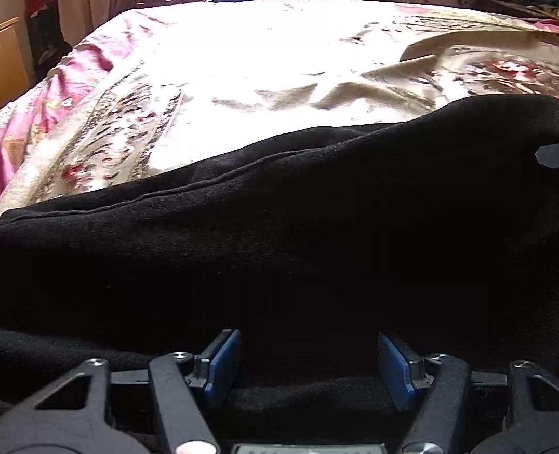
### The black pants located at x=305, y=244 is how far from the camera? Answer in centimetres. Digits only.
16.0

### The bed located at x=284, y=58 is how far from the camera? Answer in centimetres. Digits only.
52.5

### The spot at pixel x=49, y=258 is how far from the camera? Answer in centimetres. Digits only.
16.4

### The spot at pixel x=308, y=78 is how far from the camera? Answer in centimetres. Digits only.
43.4

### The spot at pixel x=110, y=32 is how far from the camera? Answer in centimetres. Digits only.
92.0

